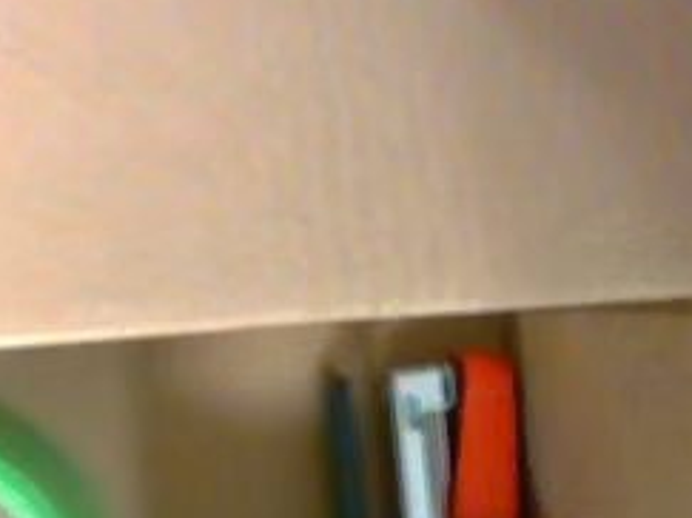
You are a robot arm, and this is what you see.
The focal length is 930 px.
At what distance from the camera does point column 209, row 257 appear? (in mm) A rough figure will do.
114 mm.
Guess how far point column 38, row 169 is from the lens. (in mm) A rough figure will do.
114 mm.
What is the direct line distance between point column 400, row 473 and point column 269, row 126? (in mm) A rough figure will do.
107 mm.
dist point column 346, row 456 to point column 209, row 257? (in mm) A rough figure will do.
103 mm.
